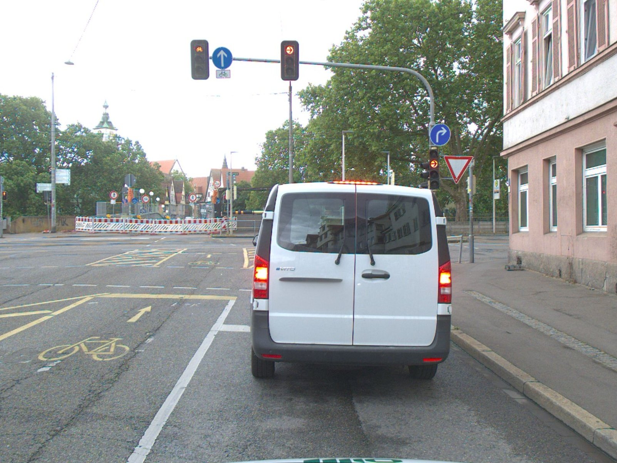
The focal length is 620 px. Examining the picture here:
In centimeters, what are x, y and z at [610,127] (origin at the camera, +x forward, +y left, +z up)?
(1222, -599, 197)

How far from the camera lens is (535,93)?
53.7 feet

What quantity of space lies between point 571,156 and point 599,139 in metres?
1.48

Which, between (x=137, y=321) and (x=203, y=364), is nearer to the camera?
(x=203, y=364)

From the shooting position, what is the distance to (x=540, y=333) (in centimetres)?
832

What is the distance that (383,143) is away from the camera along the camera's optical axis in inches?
1651

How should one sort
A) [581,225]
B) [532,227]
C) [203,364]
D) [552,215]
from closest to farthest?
[203,364], [581,225], [552,215], [532,227]

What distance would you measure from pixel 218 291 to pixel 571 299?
22.7 feet

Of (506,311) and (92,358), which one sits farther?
(506,311)

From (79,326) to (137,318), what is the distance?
0.94 metres

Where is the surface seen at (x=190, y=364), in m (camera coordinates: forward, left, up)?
(6.76, 1.27, -1.37)

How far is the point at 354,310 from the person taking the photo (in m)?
5.43

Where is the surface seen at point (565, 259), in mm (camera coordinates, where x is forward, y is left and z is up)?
(14721, -6113, -643)

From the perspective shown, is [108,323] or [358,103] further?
[358,103]

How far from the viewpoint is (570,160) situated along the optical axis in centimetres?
1433

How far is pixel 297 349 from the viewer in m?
5.35

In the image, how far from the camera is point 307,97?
44.7m

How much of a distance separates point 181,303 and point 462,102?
35.9 m

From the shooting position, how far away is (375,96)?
1642 inches

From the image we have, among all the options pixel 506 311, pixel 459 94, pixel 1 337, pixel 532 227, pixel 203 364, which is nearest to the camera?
pixel 203 364

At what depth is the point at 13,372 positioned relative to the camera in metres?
6.32

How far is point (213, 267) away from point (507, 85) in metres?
10.5

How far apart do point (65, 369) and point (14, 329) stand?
2692 millimetres
